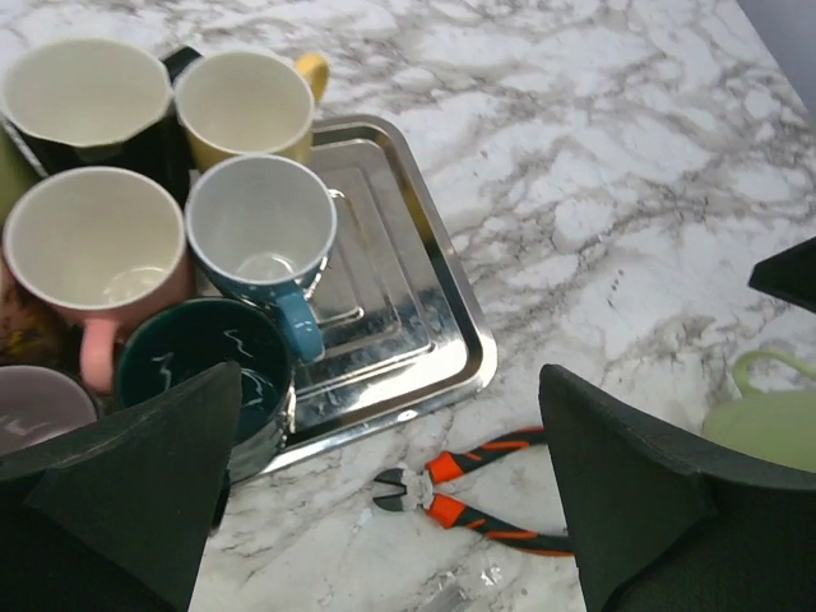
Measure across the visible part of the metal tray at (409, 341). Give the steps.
True size ≈ 13.4 cm
Edge pixels: (312, 295), (484, 322)
Size in pixels = √((484 - 312)² + (322 - 295)²) = 174 px
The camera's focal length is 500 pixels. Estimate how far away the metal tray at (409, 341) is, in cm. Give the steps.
Depth = focal length · true size / size in pixels = 500 · 13.4 / 174 = 38.5 cm
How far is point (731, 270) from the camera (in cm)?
49.0
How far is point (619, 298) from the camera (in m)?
0.445
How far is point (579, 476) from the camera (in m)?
0.115
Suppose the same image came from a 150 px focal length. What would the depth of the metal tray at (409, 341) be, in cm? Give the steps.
Depth = focal length · true size / size in pixels = 150 · 13.4 / 174 = 11.6 cm
